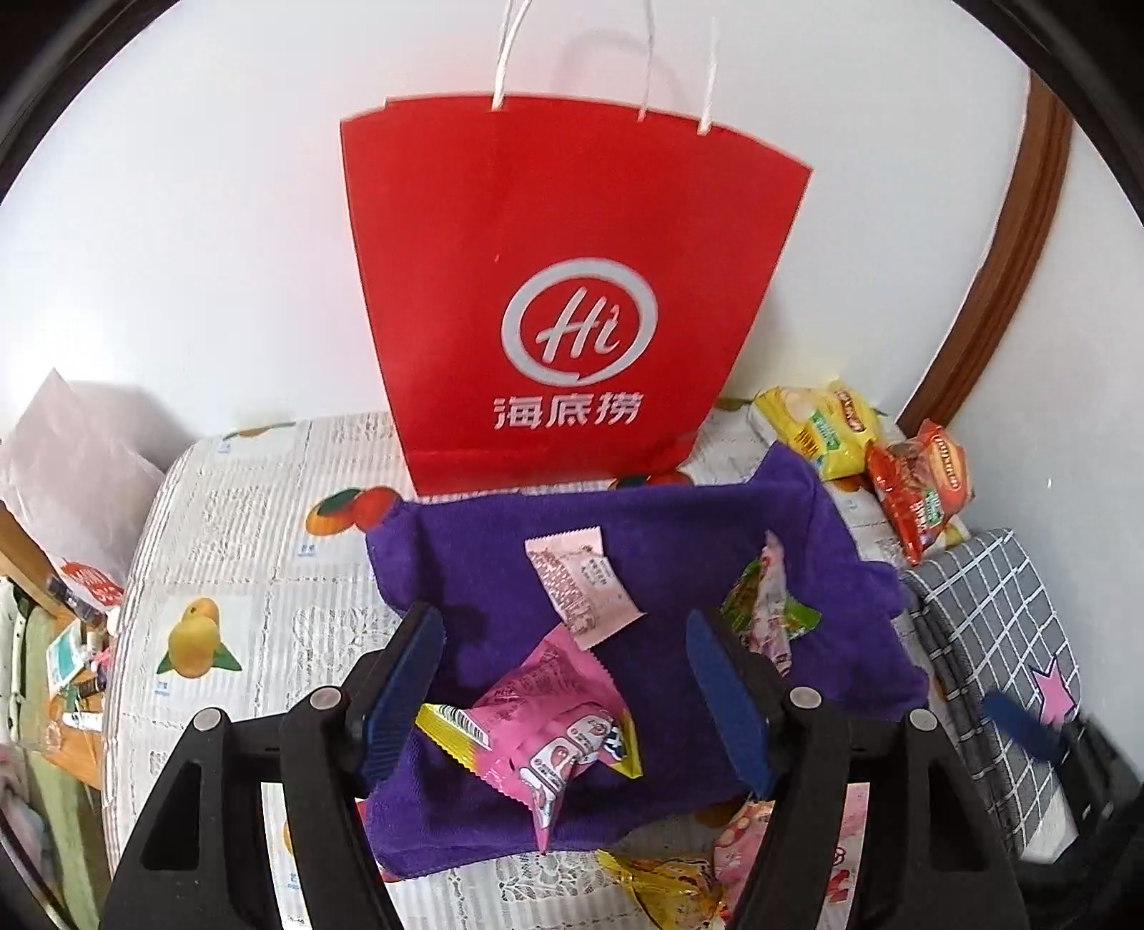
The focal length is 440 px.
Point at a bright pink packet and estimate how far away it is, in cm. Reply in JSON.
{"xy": [558, 715], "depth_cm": 18.3}
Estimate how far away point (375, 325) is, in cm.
20.3
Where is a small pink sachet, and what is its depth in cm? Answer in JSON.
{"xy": [590, 599], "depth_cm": 26.3}
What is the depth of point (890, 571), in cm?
27.0
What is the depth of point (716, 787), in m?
0.183
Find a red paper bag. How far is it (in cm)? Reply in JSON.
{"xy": [565, 266], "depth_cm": 19.1}
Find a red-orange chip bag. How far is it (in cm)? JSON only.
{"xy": [919, 476], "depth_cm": 32.8}
